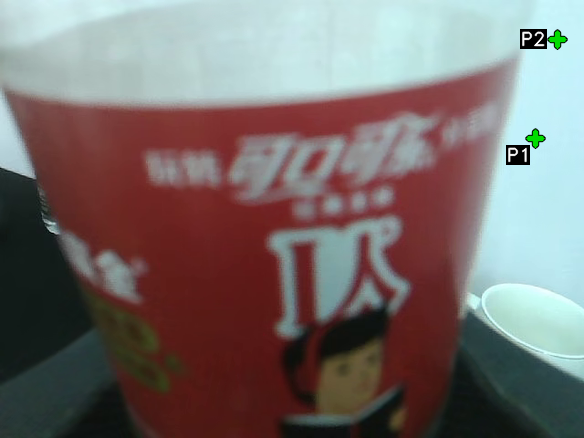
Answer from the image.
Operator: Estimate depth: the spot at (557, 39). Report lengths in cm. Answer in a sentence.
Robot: The distance from the camera to the spot at (557, 39) is 43.1 cm.
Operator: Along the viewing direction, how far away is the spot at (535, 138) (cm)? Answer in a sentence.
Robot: The estimated depth of the spot at (535, 138) from the camera is 47.0 cm.
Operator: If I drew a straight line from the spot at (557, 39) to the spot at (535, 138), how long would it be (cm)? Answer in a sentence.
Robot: The distance separating the spot at (557, 39) and the spot at (535, 138) is roughly 9.7 cm.
